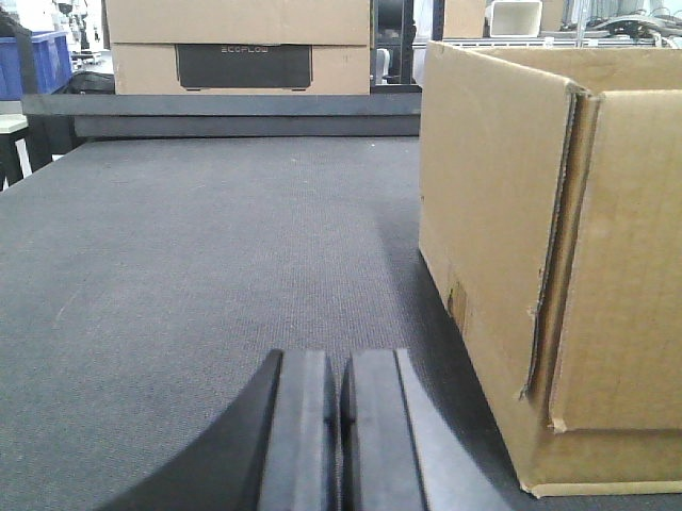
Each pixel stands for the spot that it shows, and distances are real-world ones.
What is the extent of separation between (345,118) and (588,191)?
84.6 cm

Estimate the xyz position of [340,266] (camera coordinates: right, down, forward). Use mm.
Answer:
(8, 33, 500)

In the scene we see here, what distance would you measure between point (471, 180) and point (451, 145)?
0.06m

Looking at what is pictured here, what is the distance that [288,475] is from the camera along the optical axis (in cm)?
6.8

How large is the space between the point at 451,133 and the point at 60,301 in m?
0.34

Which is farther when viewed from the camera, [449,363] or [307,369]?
[449,363]

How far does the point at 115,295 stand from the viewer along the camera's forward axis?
44.9 centimetres

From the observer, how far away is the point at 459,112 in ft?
1.14

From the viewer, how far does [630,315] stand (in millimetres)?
213

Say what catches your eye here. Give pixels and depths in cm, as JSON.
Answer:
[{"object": "carton", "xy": [534, 244], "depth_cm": 22.7}, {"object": "blue bin", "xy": [53, 66], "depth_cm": 163.2}, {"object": "black panel", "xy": [240, 49], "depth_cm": 97.4}]

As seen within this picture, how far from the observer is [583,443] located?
24.5 centimetres

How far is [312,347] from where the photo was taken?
1.239 ft

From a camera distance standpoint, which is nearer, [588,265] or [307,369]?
[307,369]

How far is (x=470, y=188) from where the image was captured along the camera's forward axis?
325 mm

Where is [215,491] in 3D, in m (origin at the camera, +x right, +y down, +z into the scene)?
(-0.014, 0.032, 0.065)

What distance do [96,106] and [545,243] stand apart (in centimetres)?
94.9

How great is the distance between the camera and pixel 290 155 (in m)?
0.88

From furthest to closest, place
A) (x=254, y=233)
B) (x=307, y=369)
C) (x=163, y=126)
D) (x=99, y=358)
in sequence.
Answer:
(x=163, y=126) > (x=254, y=233) > (x=99, y=358) > (x=307, y=369)
